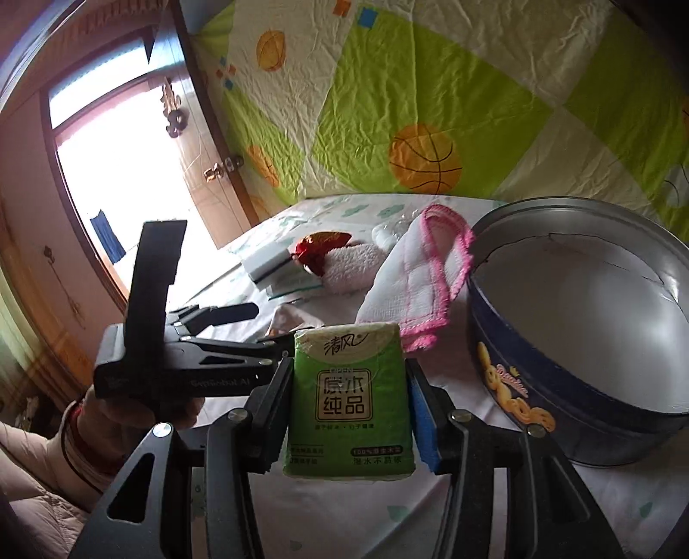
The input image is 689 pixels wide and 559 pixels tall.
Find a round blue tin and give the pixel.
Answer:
[581, 336]

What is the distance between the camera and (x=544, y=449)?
2.08 inches

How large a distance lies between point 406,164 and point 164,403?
0.501 meters

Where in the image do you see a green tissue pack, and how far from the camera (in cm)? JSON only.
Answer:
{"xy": [349, 396], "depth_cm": 9.7}

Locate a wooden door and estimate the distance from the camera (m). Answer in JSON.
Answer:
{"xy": [207, 142], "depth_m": 0.794}

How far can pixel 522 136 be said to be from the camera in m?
0.270

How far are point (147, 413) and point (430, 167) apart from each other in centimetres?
50.7

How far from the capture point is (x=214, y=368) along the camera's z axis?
0.128 m

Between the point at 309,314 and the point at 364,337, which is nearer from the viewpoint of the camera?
the point at 364,337

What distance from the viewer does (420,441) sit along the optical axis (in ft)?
0.265

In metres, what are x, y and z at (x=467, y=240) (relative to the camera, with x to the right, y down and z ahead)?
(0.087, -0.040, 0.176)

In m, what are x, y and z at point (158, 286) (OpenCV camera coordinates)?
(-0.109, -0.006, 0.124)

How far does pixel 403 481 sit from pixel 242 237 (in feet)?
2.230

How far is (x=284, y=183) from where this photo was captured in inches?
29.64

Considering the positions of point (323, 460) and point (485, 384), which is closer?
point (323, 460)

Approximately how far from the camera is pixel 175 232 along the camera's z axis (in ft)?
0.415

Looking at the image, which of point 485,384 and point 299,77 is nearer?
point 485,384

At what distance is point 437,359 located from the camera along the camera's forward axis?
194 millimetres

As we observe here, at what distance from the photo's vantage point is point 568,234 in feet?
0.756

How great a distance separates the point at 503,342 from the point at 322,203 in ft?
2.098
